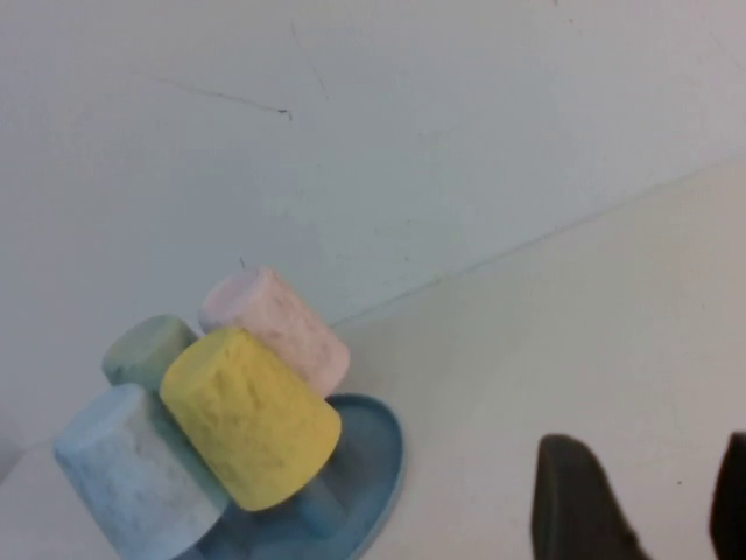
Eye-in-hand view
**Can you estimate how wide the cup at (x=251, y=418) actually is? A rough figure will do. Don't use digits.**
seven centimetres

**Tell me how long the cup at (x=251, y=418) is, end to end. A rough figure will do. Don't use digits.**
ten centimetres

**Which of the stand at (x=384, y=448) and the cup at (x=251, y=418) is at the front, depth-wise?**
the cup

